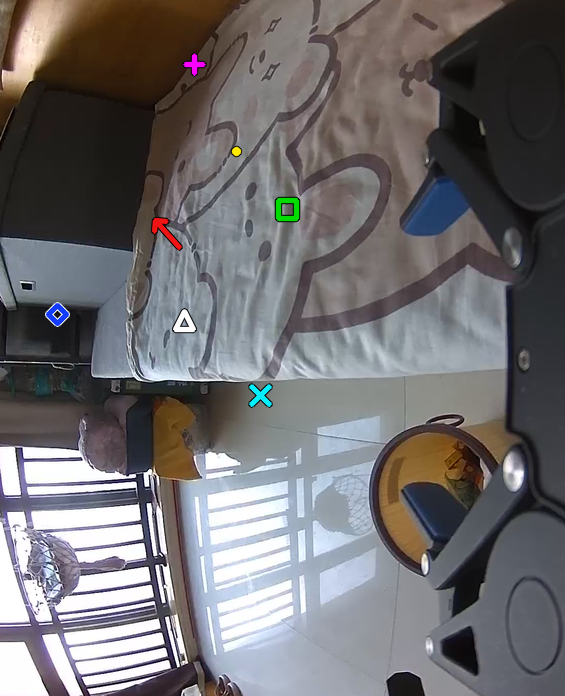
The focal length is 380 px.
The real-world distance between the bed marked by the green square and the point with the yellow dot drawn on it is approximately 16.6 centimeters.
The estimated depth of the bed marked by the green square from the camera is 31.8 centimeters.
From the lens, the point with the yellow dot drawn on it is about 41.8 centimeters away.
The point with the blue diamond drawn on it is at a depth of 122.4 centimeters.
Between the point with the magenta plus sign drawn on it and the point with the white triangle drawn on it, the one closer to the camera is the point with the white triangle drawn on it.
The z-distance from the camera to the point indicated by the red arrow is 65.8 centimeters.
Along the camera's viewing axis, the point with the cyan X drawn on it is 135.3 centimeters out.
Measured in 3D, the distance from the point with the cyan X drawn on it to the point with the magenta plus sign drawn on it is 106.0 centimeters.
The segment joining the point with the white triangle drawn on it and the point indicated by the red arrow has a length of 28.3 centimeters.
